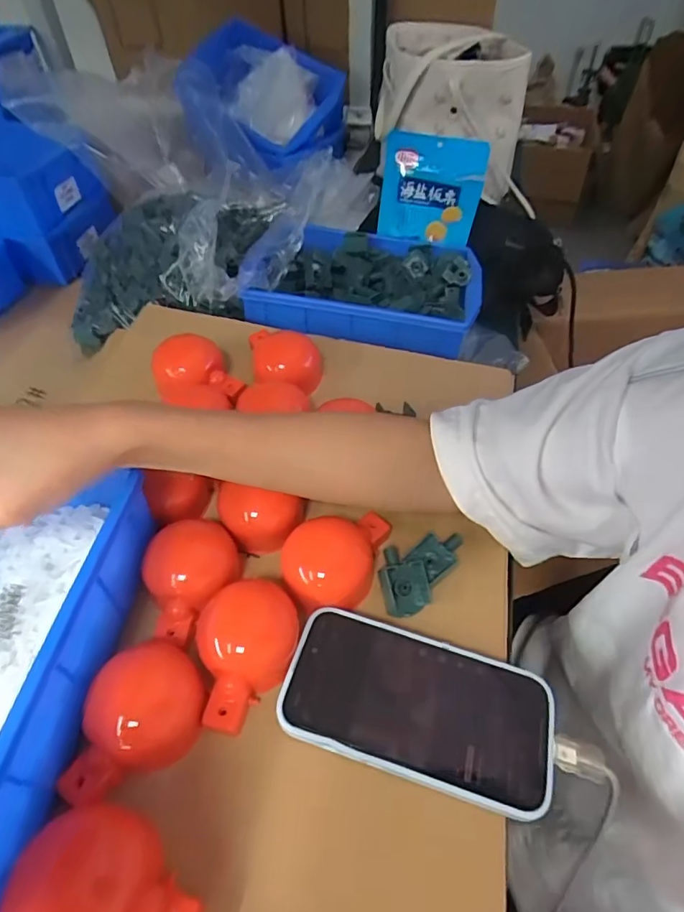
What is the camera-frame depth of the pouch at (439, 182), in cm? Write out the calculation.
Edge pixels: (439, 136), (425, 242)
Physical span across the line of sight ≈ 12.6 cm
Span in pixels = √((439 - 425)² + (242 - 136)²) = 107 px
Focal length ≈ 510 px
Distance = focal length × physical span / span in pixels = 510 × 12.6 / 107 = 60.1 cm
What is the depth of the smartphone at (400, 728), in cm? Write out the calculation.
Edge pixels: (289, 666), (554, 766)
Physical span across the line of sight ≈ 16.1 cm
Span in pixels = √((554 - 289)² + (766 - 666)²) = 283 px
Distance = focal length × physical span / span in pixels = 510 × 16.1 / 283 = 29.0 cm
